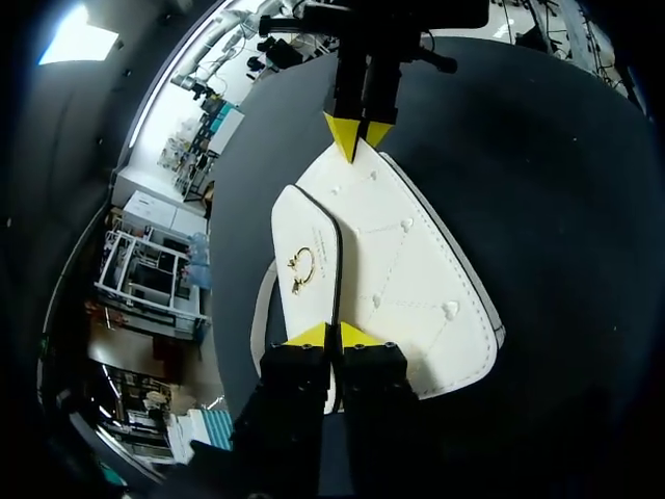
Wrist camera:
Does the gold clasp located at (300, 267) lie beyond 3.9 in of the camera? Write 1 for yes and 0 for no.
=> 1
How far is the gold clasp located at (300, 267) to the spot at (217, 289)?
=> Approximately 14.7 in
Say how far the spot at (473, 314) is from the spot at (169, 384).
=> Approximately 178.6 in
